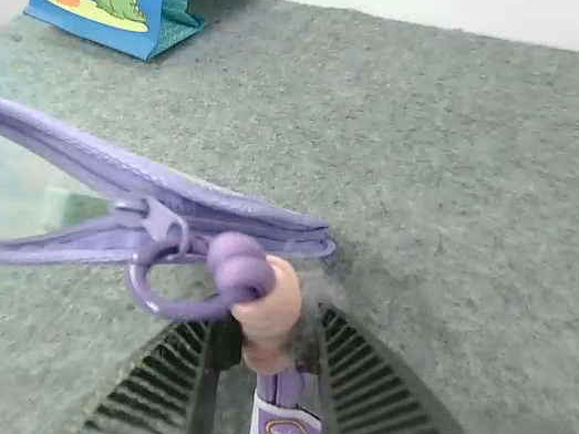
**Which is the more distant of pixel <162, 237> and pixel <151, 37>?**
pixel <151, 37>

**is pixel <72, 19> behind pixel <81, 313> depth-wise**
yes

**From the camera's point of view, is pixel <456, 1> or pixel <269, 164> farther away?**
pixel <456, 1>

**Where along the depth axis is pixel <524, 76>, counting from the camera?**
approx. 38.3 centimeters

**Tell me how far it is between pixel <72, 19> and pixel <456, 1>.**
approx. 37.8 centimeters

